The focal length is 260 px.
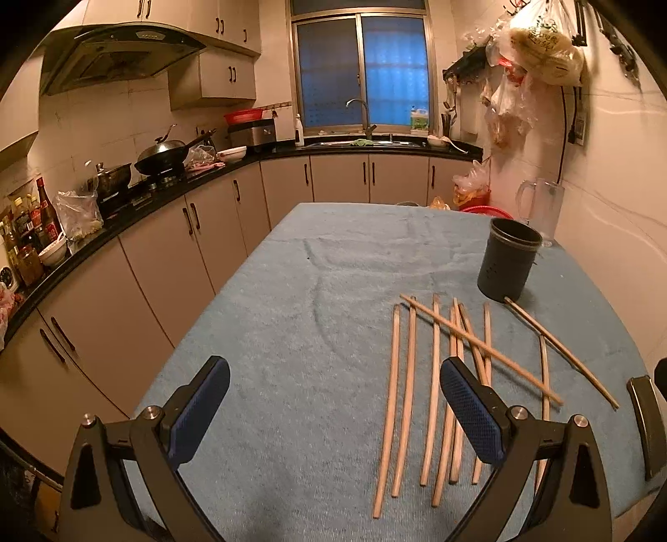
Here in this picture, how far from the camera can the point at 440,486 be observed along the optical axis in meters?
0.134

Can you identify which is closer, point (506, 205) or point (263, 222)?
point (506, 205)

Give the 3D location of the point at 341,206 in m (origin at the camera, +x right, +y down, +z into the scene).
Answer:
(0.021, -0.202, 0.626)

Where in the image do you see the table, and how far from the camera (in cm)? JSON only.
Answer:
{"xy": [317, 300], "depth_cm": 33.0}

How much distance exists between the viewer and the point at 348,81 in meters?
1.600

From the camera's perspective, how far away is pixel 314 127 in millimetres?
1900

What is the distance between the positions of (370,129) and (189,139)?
1344mm

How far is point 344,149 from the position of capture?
1388mm

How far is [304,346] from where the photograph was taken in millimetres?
269

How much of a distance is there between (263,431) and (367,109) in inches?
87.57

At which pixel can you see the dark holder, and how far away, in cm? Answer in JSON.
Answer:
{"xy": [510, 263], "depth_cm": 27.2}

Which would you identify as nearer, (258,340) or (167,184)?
(258,340)

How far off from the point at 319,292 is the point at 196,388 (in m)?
0.269

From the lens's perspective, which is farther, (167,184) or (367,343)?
(167,184)

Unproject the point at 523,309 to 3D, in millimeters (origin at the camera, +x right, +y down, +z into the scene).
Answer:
(270, 32, 290)

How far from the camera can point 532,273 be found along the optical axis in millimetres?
359

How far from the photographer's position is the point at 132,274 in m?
0.712

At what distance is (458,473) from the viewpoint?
141 mm

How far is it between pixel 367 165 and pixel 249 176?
725 millimetres
